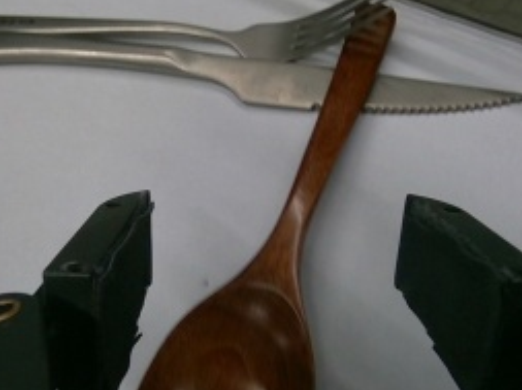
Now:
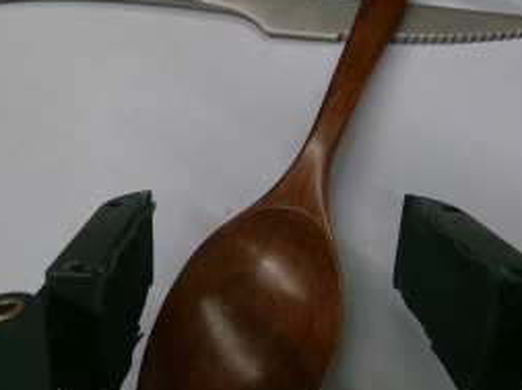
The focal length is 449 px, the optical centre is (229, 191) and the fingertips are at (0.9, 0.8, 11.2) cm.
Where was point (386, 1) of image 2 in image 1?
[357, 71]
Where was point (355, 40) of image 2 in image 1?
[328, 110]
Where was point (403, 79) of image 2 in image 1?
[374, 148]
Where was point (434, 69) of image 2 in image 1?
[403, 137]
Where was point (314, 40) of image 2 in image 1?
[289, 109]
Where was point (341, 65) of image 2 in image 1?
[315, 134]
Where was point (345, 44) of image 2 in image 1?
[319, 114]
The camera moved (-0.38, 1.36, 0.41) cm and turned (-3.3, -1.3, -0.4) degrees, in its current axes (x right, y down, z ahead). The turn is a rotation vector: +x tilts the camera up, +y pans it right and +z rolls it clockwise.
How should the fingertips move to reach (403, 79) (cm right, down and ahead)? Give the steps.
In image 1: (374, 148)
Lens distortion: small
With the camera's turn undone = (374, 148) rotated by (3.3, 1.3, 0.4) degrees = (387, 122)
Parallax in y = 122 - 79 = 43 px
Pixels from centre = 122 - 191 = -69 px
Depth = (focal length * move down - pixels from centre * move ahead) / parallax = (449 * 1.36 - (-69) * 0.41) / 43 = (610.64 - (-28.29)) / 43 = 638.93 / 43 = 14.9 cm
Right of the camera = (x - centre x) * depth / focal length = (403 - 229) * 14.9 / 449 = 5.8 cm
Down from the camera = (y - centre y) * depth / focal length = (79 - 191) * 14.9 / 449 = -3.7 cm
Offset = (right, down, depth) - fingertips = (5.8, -3.7, 14.9) - (0.9, 0.8, 11.2) = (4.9, -4.5, 3.7) cm
Between the fingers? no
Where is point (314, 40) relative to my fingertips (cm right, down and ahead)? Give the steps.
In image 1: (289, 109)
Lens distortion: small
With the camera's turn undone = (289, 109) rotated by (3.3, 1.3, 0.4) degrees = (301, 82)
Parallax in y = 82 - 40 = 42 px
Pixels from centre = 82 - 191 = -109 px
Depth = (focal length * move down - pixels from centre * move ahead) / parallax = (449 * 1.36 - (-109) * 0.41) / 42 = (610.64 - (-44.69)) / 42 = 655.33 / 42 = 15.6 cm
Right of the camera = (x - centre x) * depth / focal length = (314 - 229) * 15.6 / 449 = 3.0 cm
Down from the camera = (y - centre y) * depth / focal length = (40 - 191) * 15.6 / 449 = -5.2 cm
Offset = (right, down, depth) - fingertips = (3.0, -5.2, 15.6) - (0.9, 0.8, 11.2) = (2.1, -6.0, 4.4) cm
Between the fingers? no
